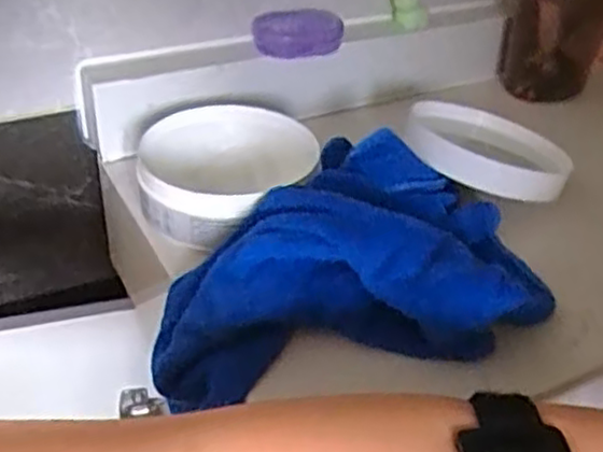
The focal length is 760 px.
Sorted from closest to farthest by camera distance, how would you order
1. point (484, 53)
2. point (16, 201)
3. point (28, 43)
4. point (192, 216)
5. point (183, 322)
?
point (183, 322)
point (192, 216)
point (28, 43)
point (16, 201)
point (484, 53)

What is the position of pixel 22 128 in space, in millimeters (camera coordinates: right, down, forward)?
(-174, -61, 479)

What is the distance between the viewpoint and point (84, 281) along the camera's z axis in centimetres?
55.5

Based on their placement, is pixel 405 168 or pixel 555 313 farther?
pixel 405 168

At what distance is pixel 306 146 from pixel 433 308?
15.6cm

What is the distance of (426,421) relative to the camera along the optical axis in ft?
0.81

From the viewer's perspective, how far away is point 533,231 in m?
0.43

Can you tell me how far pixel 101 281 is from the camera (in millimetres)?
558

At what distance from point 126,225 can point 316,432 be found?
1.042 feet

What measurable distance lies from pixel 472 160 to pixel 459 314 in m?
0.13

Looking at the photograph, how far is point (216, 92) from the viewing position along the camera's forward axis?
496mm

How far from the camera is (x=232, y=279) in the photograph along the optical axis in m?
0.35

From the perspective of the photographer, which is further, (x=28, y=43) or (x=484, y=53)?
(x=484, y=53)

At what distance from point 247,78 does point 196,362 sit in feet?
0.71

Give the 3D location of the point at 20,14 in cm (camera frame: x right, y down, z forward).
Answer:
(-16.2, -12.2, 44.5)

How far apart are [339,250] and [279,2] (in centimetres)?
23.8

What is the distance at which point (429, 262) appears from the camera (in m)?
0.34

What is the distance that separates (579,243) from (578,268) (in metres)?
0.02

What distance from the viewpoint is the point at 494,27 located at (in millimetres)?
593

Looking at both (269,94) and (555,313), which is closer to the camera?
(555,313)

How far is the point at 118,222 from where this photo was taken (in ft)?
1.73

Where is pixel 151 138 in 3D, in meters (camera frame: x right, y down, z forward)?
(-0.088, -0.052, 0.450)

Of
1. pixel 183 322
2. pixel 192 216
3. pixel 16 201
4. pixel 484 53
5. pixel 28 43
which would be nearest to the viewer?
pixel 183 322
